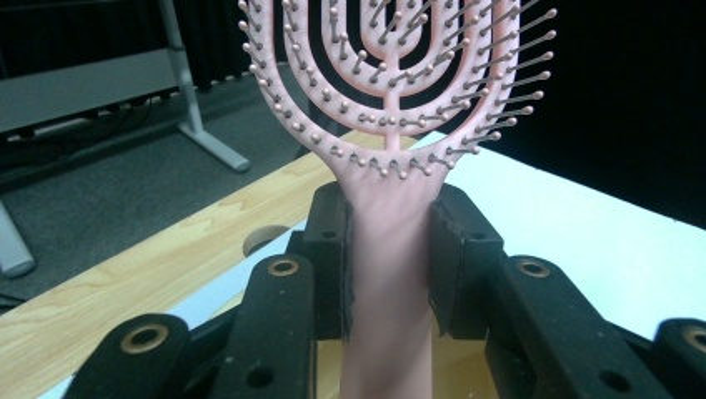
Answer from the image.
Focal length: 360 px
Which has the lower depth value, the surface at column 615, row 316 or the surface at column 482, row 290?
The surface at column 482, row 290.
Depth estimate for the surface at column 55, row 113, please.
126.0 centimetres.
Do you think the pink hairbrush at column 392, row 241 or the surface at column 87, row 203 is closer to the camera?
The pink hairbrush at column 392, row 241.
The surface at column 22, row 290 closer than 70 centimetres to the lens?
No.
